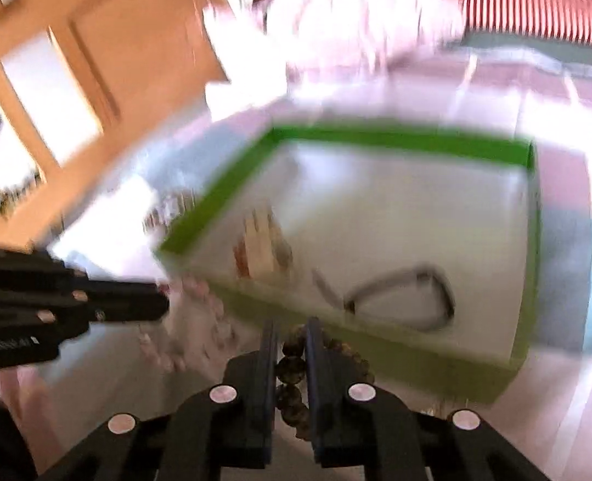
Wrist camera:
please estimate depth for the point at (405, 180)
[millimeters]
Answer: Around 335 mm
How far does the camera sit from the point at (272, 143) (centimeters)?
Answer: Around 36.8 cm
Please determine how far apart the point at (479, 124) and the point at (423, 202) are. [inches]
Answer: Around 7.1 in
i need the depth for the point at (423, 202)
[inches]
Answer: Around 12.1 in
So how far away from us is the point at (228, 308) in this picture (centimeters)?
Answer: Around 26.1 cm
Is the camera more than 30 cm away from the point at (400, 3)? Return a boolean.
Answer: True
